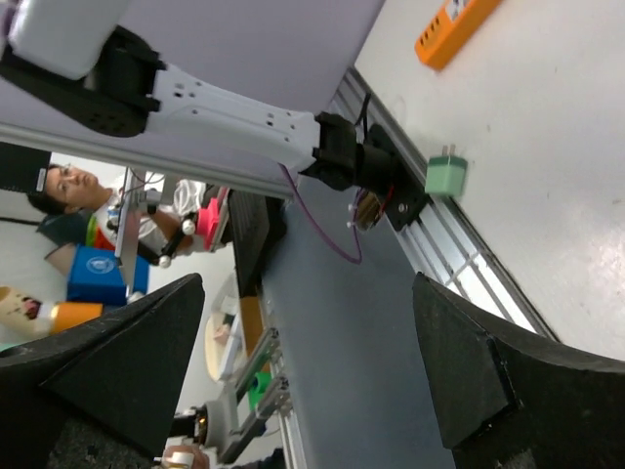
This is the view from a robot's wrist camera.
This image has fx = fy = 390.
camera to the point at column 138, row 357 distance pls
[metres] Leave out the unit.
0.097
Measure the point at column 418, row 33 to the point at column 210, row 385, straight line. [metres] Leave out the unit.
1.386
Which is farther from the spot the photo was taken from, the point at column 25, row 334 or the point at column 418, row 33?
point at column 25, row 334
